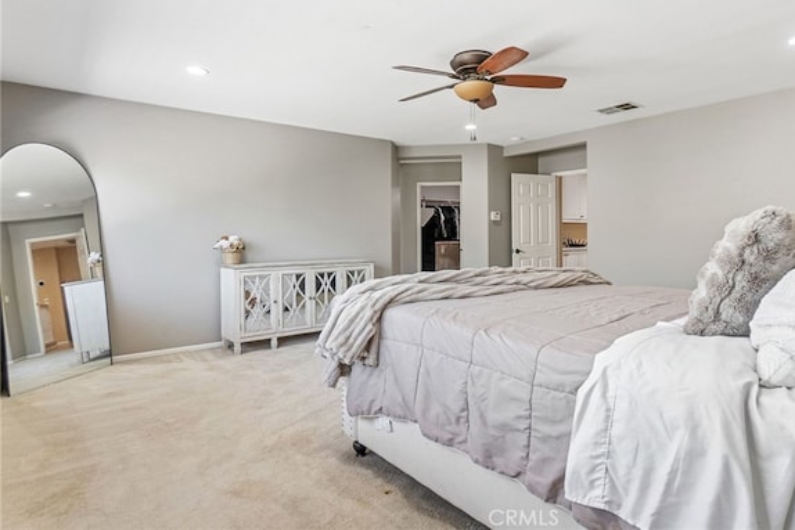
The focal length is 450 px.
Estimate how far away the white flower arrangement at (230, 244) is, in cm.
448.4
